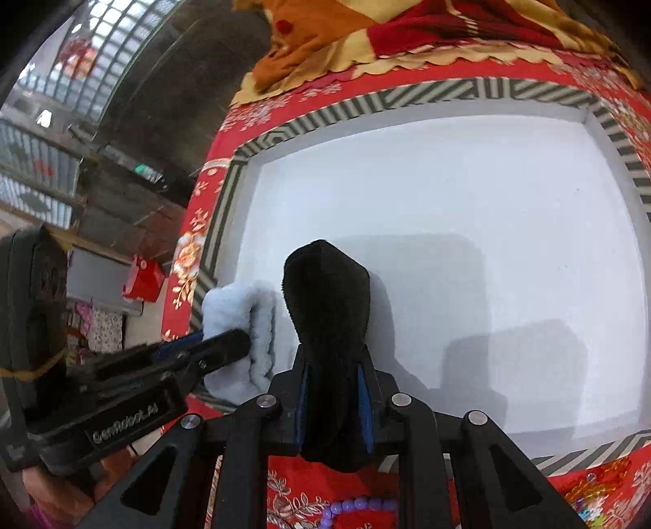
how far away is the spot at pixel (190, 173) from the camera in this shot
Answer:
Depth: 34.4 inches.
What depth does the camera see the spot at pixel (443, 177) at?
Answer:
5.4 inches, roughly.
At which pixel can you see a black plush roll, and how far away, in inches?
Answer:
(327, 325), 4.1 inches
